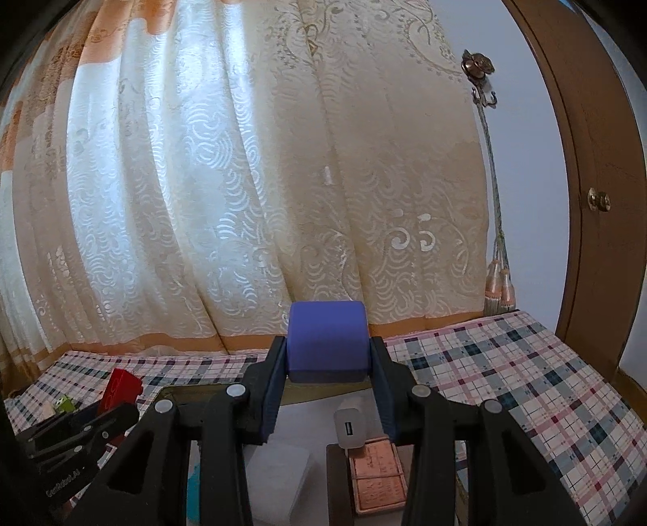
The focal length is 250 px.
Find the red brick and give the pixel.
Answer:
(121, 391)

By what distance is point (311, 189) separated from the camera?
0.995ft

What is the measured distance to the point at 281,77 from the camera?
0.246 metres

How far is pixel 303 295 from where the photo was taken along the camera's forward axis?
36.2 cm

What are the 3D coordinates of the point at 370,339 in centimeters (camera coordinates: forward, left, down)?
(11.6, -2.1, 2.9)

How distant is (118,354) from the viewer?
404mm

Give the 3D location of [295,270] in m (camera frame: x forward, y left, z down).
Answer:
(0.349, 0.043, -0.012)

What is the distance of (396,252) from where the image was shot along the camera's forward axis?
32.3 centimetres

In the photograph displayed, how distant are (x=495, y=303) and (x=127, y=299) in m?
0.711

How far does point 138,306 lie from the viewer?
1.300ft

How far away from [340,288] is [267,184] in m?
0.177

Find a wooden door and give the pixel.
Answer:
[599, 202]

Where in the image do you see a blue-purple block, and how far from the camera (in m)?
(326, 342), 0.111 m

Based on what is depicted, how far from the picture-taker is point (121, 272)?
0.369 m

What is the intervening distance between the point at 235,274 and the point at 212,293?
0.062 m

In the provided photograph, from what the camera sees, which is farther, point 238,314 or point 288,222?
point 238,314

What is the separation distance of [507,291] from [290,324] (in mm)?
447

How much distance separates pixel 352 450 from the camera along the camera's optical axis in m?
0.175

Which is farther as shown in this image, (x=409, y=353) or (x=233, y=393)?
(x=409, y=353)

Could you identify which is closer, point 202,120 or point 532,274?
point 202,120
